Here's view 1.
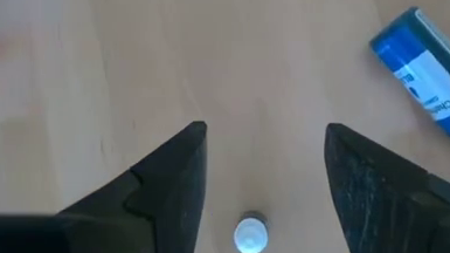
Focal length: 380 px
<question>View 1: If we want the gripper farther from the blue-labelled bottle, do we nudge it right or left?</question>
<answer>left</answer>
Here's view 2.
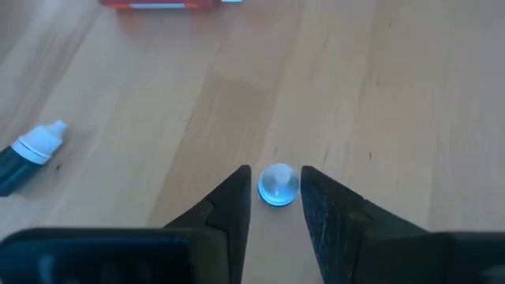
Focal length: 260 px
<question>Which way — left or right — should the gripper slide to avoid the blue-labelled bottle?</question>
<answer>right</answer>
